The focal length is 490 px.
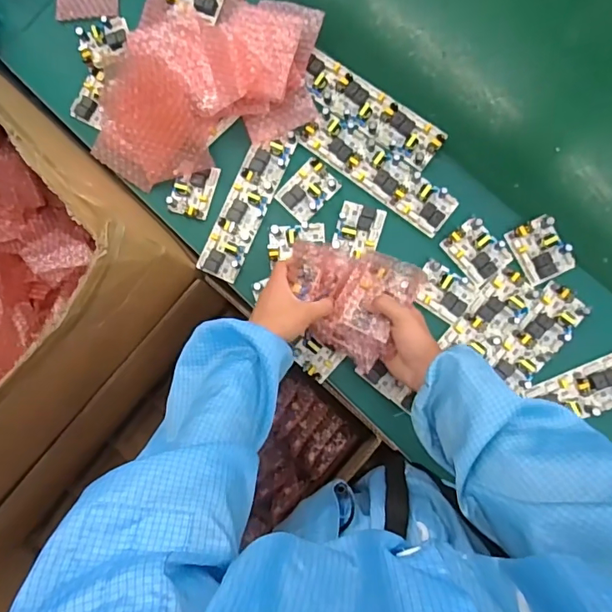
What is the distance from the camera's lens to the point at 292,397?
3.029 feet

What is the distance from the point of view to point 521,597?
359mm

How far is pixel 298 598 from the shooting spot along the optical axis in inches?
13.36

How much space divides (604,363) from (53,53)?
0.960 meters

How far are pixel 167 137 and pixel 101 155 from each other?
0.114m

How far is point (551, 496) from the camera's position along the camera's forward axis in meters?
0.406

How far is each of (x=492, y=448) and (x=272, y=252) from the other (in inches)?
15.52

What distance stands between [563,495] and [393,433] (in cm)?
29.8

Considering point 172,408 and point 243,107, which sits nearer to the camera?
point 172,408

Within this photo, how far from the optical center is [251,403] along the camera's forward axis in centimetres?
49.7

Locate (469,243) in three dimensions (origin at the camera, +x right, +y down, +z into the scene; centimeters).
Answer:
(22.7, -8.6, 69.3)

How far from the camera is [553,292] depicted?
0.680 meters

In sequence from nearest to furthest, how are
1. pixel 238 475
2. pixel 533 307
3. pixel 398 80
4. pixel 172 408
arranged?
1. pixel 238 475
2. pixel 172 408
3. pixel 533 307
4. pixel 398 80

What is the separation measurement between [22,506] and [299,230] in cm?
63.2

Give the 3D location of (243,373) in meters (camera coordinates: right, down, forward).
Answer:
(-0.064, 0.070, 0.501)

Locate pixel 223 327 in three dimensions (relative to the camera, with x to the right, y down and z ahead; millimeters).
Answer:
(-88, 23, 520)

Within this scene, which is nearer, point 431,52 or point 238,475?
point 238,475

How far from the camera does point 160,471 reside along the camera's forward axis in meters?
0.396

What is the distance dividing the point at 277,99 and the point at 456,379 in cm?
46.1

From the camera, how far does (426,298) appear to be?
2.277 ft

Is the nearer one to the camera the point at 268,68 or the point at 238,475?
the point at 238,475

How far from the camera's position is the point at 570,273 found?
68.8 cm

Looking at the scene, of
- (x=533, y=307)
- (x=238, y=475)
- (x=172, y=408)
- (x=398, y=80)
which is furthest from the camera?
(x=398, y=80)
